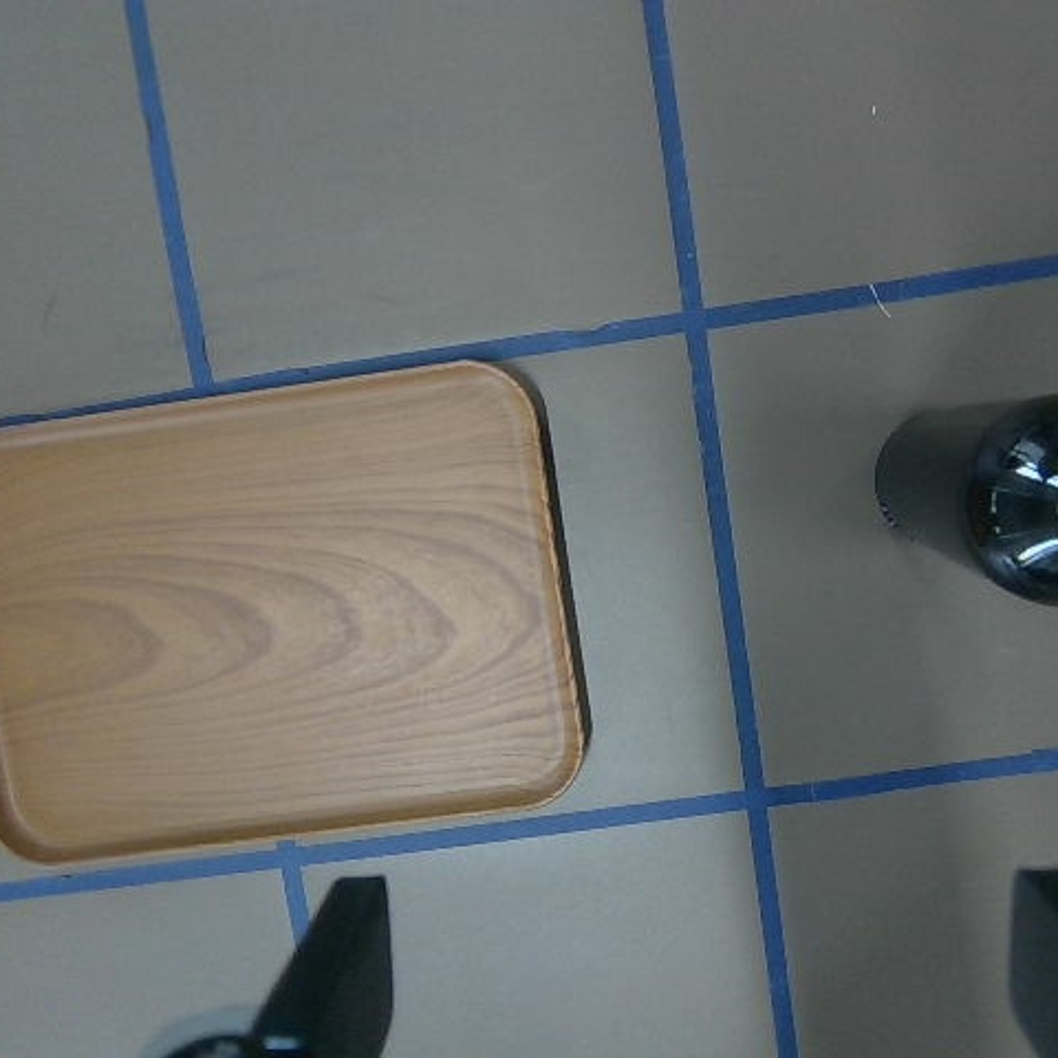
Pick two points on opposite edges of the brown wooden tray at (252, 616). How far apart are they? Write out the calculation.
True size ≈ 22.3 cm
Edges: (222, 397), (283, 831)
Size in pixels = √((283 - 222)² + (831 - 397)²) = 438 px
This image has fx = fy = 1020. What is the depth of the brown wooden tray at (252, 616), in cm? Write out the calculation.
Depth = focal length · true size / size in pixels = 1020 · 22.3 / 438 = 51.9 cm
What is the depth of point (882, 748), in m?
0.513
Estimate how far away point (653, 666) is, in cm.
51.2
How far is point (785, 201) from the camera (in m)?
0.486
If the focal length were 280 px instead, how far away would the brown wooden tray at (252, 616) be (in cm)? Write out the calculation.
Depth = focal length · true size / size in pixels = 280 · 22.3 / 438 = 14.3 cm
